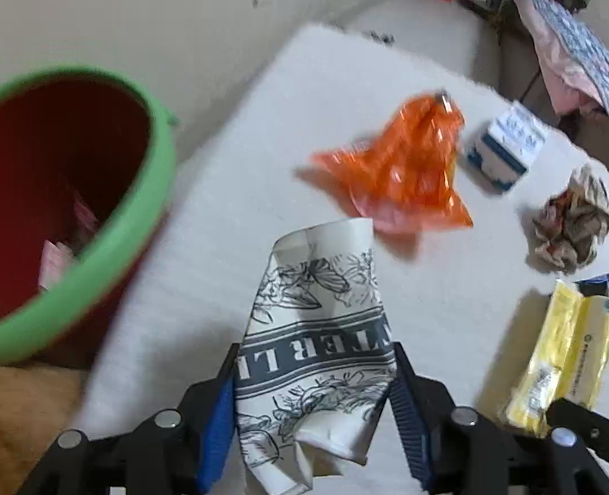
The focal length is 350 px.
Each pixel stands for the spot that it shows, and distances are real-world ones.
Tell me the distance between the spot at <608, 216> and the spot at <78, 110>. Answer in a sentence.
The spot at <608, 216> and the spot at <78, 110> are 48.6 centimeters apart.
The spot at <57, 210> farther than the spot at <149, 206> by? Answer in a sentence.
Taking the spot at <149, 206> as the reference, the spot at <57, 210> is farther away by 15.9 centimeters.
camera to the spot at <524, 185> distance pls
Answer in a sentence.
Relative to the camera, the spot at <524, 185> sits at a depth of 29.4 centimeters.
